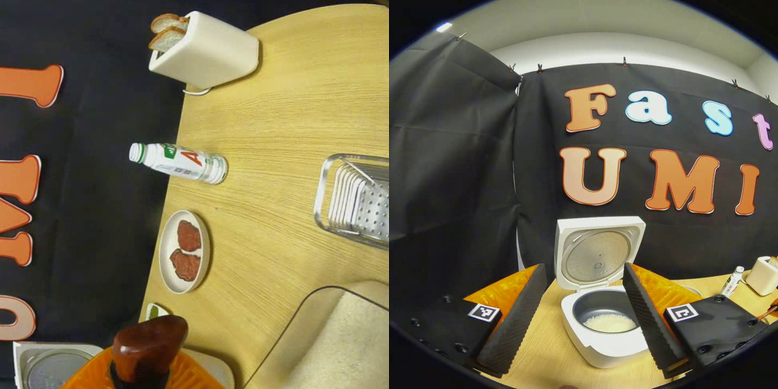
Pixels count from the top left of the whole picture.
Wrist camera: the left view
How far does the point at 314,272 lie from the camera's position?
289 mm

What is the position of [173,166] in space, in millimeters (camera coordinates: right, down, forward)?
(-36, -55, 443)

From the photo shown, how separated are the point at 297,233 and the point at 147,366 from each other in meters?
0.298

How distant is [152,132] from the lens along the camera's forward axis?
0.754m

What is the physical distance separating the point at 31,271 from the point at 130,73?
77.9 cm

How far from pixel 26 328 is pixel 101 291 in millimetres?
370

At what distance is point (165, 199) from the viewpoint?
0.752 meters

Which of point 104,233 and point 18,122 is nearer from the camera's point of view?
point 18,122

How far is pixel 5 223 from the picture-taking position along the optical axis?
57.9 cm

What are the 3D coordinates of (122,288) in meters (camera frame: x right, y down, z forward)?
(-0.243, 0.372, 0.806)

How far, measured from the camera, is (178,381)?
8.3 centimetres

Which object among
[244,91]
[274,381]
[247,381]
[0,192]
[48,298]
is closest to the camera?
[274,381]

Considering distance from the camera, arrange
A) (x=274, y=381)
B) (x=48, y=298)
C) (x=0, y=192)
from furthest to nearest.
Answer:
1. (x=48, y=298)
2. (x=0, y=192)
3. (x=274, y=381)

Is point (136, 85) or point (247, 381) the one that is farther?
point (136, 85)

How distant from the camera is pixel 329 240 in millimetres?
281

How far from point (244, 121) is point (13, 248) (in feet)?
2.381

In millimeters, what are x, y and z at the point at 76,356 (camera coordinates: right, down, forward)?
(-254, 416, 421)

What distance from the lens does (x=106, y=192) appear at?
2.358 feet

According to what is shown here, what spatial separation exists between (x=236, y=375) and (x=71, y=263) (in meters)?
0.619

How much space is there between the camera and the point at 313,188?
0.317 m

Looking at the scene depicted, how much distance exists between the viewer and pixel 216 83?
491 mm

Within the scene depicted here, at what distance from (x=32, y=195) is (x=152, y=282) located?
1.565ft

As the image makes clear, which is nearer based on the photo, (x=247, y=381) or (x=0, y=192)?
(x=247, y=381)
